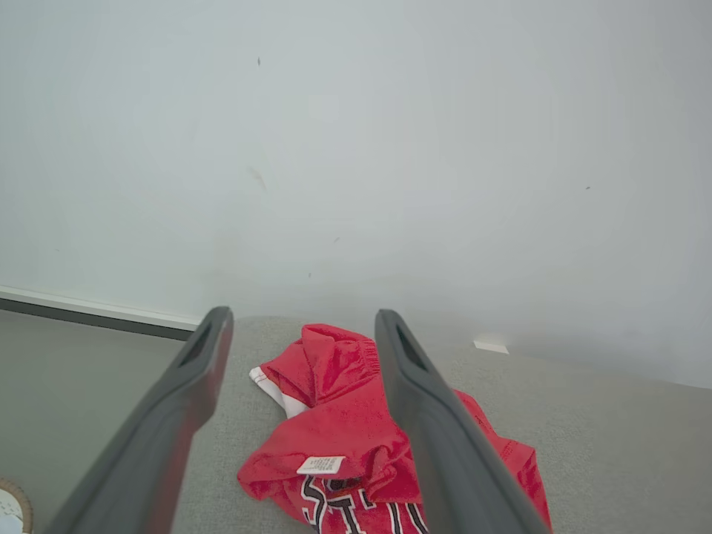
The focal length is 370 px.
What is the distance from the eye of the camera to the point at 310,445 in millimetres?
247

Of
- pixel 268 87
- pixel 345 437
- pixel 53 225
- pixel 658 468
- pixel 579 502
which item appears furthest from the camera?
pixel 53 225

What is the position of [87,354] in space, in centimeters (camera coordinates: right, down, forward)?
(-56.2, 18.2, 67.6)

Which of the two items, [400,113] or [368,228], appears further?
[368,228]

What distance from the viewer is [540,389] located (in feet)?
1.526

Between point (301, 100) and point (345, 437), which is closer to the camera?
point (345, 437)

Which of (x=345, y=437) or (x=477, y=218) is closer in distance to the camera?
(x=345, y=437)

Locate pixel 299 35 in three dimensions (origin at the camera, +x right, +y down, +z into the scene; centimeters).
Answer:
(-7.4, -29.6, 47.5)

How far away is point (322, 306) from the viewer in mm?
752

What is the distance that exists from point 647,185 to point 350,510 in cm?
68.1

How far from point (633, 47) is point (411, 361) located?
630 millimetres

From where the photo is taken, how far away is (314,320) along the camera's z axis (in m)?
0.773

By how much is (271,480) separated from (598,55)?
63.9cm

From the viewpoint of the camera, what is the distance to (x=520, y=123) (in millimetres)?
566

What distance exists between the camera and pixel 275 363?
1.110 feet

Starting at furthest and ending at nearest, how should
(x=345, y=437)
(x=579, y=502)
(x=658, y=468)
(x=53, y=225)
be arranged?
(x=53, y=225) → (x=658, y=468) → (x=579, y=502) → (x=345, y=437)

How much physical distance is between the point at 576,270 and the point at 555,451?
1.454 ft

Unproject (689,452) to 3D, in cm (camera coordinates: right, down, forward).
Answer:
(38.9, 21.6, 43.6)

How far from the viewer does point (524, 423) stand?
0.405 m

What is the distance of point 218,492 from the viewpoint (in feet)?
0.924

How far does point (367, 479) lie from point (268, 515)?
101 millimetres

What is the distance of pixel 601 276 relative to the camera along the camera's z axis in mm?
744

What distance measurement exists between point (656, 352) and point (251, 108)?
3.355ft
